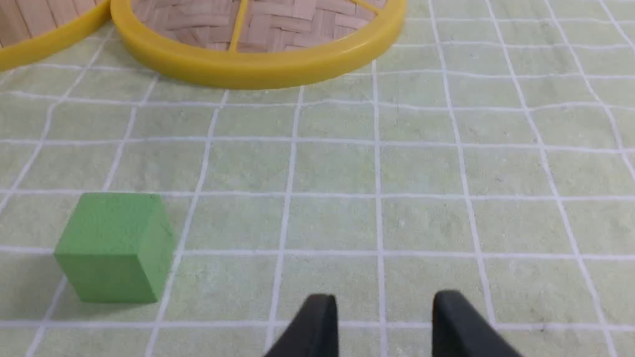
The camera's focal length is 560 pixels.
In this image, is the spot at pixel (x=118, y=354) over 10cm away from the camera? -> yes
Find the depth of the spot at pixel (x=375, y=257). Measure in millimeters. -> roughly 259mm
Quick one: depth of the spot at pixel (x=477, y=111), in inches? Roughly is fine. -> roughly 13in
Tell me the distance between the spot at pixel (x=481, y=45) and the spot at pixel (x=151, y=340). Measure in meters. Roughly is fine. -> roughly 0.28m
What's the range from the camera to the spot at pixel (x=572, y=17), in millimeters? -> roughly 409mm
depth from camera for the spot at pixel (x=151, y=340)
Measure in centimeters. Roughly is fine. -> roughly 24cm
